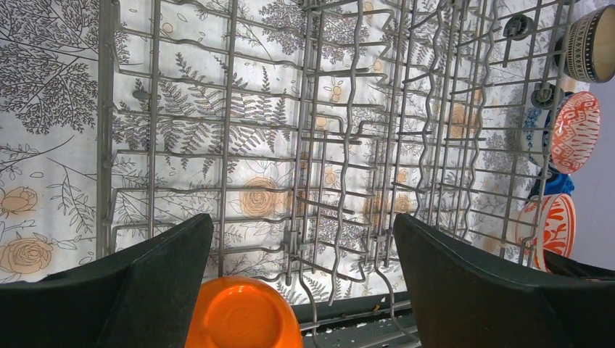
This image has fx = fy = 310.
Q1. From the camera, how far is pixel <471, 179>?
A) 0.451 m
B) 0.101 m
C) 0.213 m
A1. A) 0.451 m

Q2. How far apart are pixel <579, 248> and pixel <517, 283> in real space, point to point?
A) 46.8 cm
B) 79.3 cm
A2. B) 79.3 cm

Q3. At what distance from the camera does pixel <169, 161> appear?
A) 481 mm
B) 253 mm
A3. B) 253 mm

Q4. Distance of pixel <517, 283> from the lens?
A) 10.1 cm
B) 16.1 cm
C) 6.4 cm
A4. C) 6.4 cm

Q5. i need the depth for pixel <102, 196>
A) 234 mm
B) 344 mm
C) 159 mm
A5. A) 234 mm

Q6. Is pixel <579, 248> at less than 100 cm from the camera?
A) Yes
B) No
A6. A) Yes

